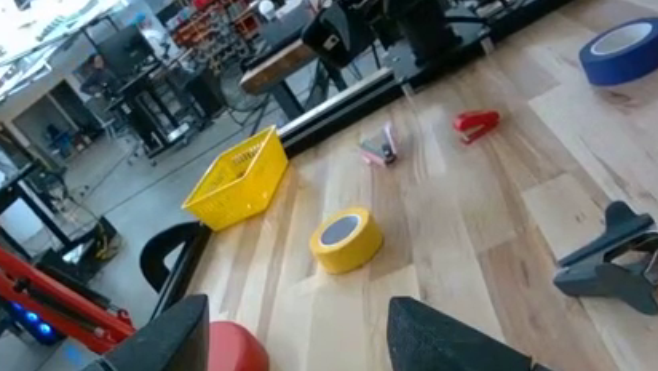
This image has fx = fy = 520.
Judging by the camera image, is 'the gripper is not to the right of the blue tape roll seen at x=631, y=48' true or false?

True

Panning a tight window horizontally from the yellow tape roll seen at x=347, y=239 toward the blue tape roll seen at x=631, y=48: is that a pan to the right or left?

Right

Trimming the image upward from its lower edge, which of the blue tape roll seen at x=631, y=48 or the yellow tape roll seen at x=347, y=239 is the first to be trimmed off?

The yellow tape roll

